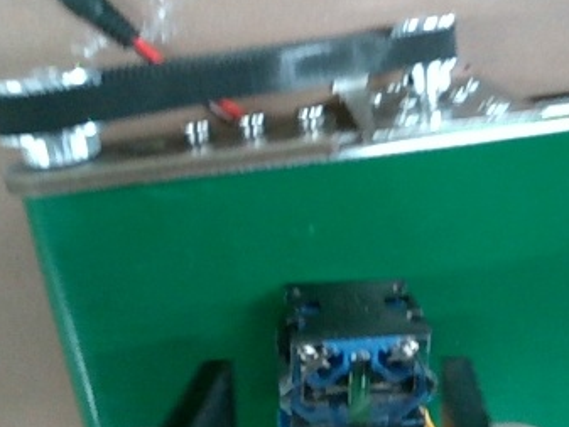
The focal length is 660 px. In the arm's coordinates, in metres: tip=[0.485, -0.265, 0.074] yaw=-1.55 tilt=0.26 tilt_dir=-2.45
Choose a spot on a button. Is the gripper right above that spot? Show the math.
Button: pixel (357, 383)
Spot straight below the gripper: (337, 393)
Offset right in the image ≈ 0.003 m
Offset up in the image ≈ 0.017 m
Image right, in the arm's axes = (cos(yaw), sin(yaw)) = (cos(-1.55), sin(-1.55)) = (0.021, -1.000)
Image up, in the arm's axes = (-sin(yaw), cos(yaw)) = (1.000, 0.021)
Move = offset right · image right + offset up · image up = 0.003 · (0.021, -1.000) + 0.017 · (1.000, 0.021) = (0.017, -0.003) m
Target = tip + move = (0.485, -0.265) + (0.017, -0.003) = (0.502, -0.268) m
Length of the move = √(0.017² + (-0.003)²) = 0.017 m
Lined up (within 0.02 m)? 0.017 < 0.02, so yes
